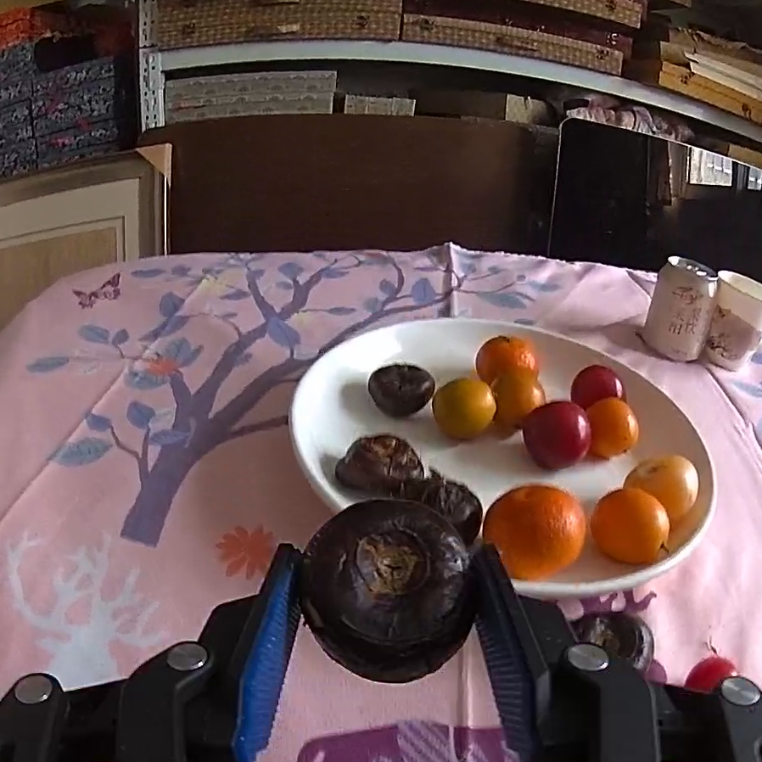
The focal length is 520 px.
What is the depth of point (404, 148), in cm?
102.0
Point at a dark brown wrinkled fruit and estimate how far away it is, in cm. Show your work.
Location: (384, 570)
Edge pixels: (302, 595), (463, 587)
Size in pixels = √((463 - 302)² + (595 - 587)²) = 161 px
True size ≈ 3.4 cm
Depth = focal length · true size / size in pixels = 520 · 3.4 / 161 = 11.0 cm
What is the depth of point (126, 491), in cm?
27.3
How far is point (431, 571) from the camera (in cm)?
10.8
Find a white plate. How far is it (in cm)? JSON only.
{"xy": [333, 410], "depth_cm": 32.2}
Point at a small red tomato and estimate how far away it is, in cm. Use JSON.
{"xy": [596, 383], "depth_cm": 32.7}
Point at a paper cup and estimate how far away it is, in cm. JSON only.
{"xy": [742, 310], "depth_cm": 39.8}
